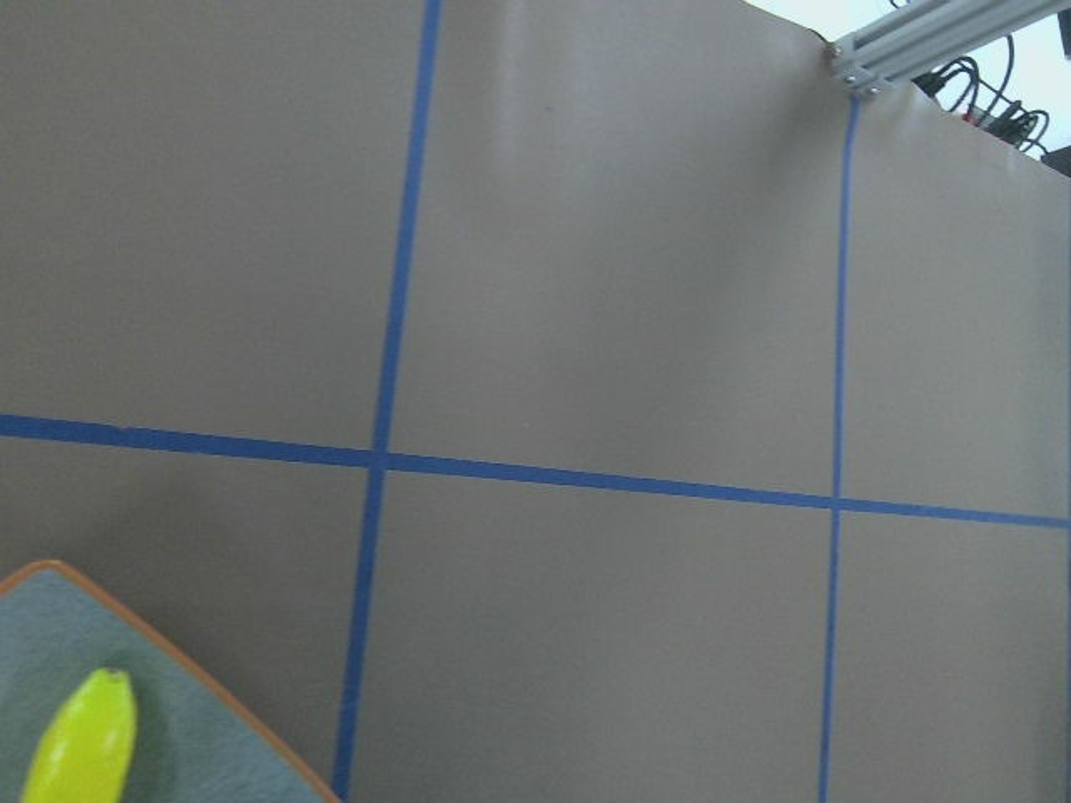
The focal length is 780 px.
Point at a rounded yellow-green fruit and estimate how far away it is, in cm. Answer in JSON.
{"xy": [84, 753], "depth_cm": 30.7}
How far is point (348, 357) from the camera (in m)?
0.45
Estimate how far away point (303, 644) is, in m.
0.42
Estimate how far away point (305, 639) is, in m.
0.42
